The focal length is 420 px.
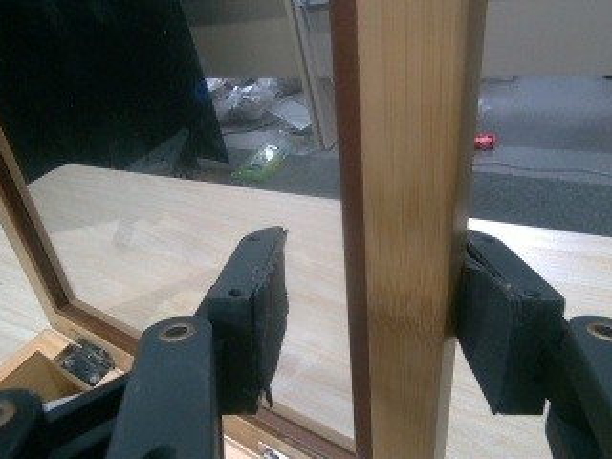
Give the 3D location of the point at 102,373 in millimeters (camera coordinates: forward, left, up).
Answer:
(213, 102, -72)

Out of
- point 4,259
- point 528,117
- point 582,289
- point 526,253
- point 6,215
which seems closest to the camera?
point 6,215

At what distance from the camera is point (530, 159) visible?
1419 mm

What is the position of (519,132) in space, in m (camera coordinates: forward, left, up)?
(1.559, -0.824, 0.374)

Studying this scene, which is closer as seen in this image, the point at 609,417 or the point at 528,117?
the point at 609,417

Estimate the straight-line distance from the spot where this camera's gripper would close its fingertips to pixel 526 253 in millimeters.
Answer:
250

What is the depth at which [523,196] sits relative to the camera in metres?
1.284

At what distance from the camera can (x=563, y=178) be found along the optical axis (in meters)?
1.300

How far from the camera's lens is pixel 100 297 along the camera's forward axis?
0.218m

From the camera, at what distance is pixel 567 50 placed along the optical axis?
1179 millimetres

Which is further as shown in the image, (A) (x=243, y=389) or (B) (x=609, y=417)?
(A) (x=243, y=389)

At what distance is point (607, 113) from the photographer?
1534 millimetres

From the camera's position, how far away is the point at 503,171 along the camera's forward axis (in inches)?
55.30

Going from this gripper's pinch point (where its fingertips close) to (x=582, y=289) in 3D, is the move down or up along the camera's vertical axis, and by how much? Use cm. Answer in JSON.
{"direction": "down", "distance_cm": 3.5}

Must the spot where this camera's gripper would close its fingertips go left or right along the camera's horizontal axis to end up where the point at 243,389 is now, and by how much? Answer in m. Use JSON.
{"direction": "left", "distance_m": 0.026}

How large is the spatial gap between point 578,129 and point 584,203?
1.508 ft

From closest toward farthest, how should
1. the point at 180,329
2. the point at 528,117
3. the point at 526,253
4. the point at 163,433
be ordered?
the point at 163,433 → the point at 180,329 → the point at 526,253 → the point at 528,117

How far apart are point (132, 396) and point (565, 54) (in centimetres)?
148.2

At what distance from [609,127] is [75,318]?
179.8 cm

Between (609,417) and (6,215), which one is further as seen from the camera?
(6,215)

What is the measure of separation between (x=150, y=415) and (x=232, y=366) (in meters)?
0.026

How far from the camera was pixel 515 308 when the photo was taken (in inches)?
2.69

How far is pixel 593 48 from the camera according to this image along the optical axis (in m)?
1.141

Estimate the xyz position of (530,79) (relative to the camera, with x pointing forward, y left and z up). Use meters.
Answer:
(1.879, -1.051, 0.703)

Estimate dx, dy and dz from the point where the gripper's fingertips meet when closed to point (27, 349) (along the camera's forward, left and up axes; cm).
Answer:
(12.4, 16.8, -5.9)

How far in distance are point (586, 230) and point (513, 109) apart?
2.541 ft
